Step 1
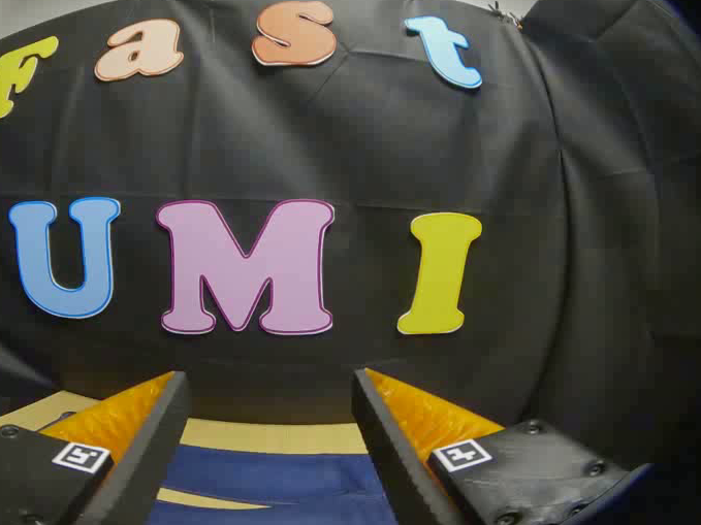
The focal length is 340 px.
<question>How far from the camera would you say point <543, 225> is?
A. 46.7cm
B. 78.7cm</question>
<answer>B.</answer>
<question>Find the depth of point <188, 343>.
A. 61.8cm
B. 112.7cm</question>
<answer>A.</answer>
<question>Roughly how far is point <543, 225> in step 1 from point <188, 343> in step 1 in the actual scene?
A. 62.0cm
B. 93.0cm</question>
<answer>B.</answer>
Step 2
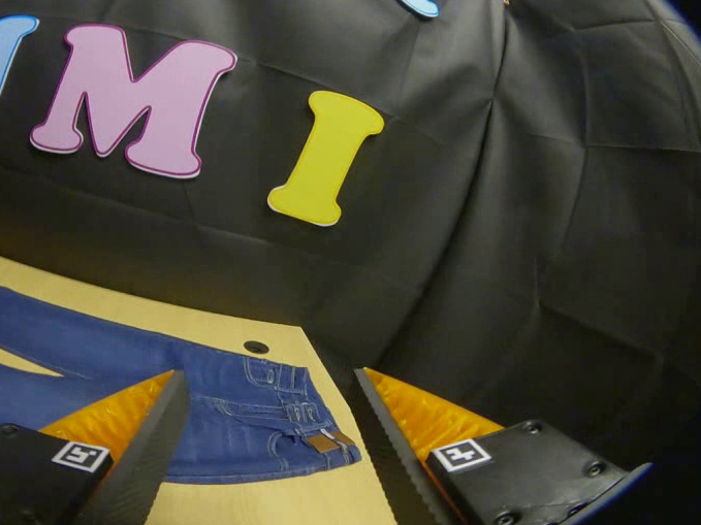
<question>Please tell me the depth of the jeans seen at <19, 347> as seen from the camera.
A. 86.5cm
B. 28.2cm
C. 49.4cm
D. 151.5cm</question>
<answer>B.</answer>
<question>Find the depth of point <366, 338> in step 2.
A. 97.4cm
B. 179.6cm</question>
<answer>A.</answer>
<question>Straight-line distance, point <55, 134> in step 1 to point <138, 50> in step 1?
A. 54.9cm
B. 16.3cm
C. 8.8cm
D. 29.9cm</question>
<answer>D.</answer>
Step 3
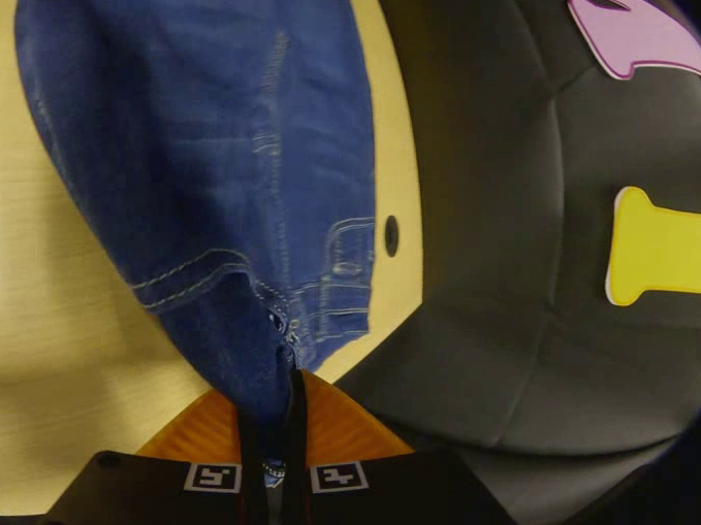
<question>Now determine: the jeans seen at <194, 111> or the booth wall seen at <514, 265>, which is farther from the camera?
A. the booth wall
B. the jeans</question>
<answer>A.</answer>
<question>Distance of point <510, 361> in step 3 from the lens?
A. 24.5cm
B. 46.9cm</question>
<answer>B.</answer>
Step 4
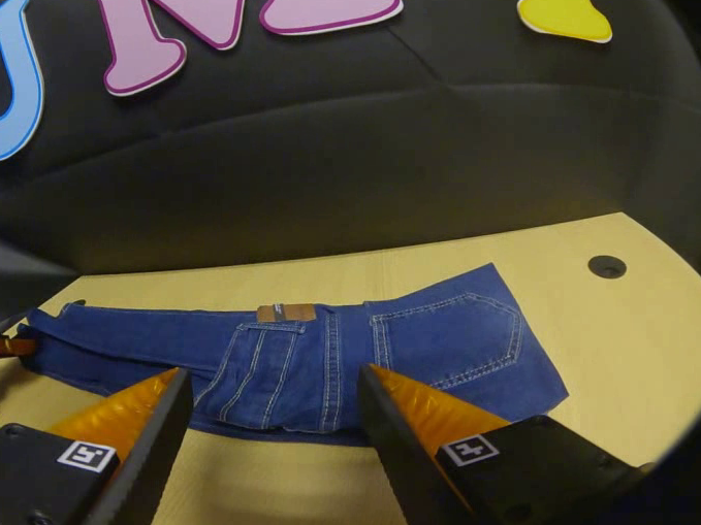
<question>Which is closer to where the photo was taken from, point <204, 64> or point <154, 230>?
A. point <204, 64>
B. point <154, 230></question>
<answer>A.</answer>
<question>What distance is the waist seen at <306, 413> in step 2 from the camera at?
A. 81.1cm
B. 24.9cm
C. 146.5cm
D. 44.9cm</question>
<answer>D.</answer>
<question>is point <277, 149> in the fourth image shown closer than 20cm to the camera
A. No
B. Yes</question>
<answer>A.</answer>
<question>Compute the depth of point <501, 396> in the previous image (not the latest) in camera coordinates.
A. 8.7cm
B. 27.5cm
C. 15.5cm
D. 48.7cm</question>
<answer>D.</answer>
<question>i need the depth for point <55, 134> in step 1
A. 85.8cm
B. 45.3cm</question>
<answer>B.</answer>
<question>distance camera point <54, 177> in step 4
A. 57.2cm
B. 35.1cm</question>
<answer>B.</answer>
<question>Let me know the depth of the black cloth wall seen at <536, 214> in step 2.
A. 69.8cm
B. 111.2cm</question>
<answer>A.</answer>
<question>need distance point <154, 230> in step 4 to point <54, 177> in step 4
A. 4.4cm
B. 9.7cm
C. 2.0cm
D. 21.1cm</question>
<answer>D.</answer>
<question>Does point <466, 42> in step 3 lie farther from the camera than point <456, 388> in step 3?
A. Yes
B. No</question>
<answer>B.</answer>
